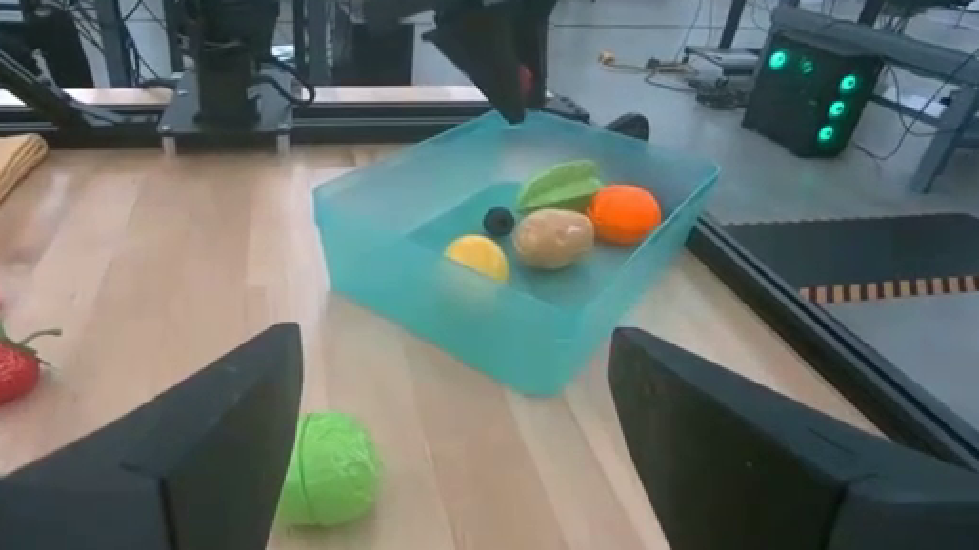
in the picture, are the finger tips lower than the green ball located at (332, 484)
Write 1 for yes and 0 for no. 0.
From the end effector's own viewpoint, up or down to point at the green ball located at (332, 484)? Down.
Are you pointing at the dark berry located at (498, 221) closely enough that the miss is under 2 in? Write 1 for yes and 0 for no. 0
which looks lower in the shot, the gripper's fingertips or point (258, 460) Point (258, 460) is lower in the shot.
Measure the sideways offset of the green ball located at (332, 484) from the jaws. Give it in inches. It comes to 1.5 in left.
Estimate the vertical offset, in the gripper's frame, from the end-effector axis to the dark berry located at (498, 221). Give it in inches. Move the gripper 3.2 in down.
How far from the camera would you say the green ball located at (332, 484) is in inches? Depth: 9.9 in.
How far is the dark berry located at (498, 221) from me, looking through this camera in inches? 18.4 in, roughly.
